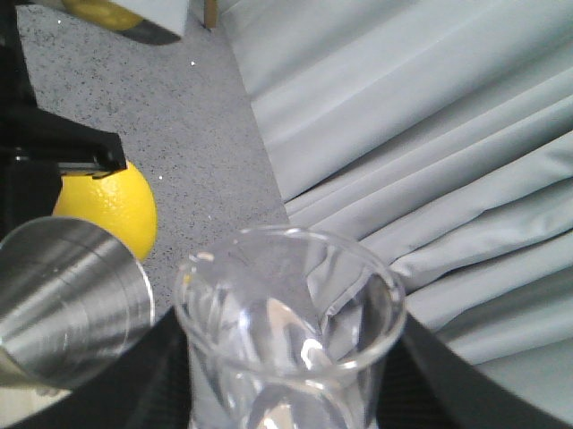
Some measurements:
closer to camera (pixel (411,237) vs pixel (322,78)): pixel (411,237)
pixel (547,326) distance to camera (millimeters): 475
depth at pixel (18,281) (millimeters): 115
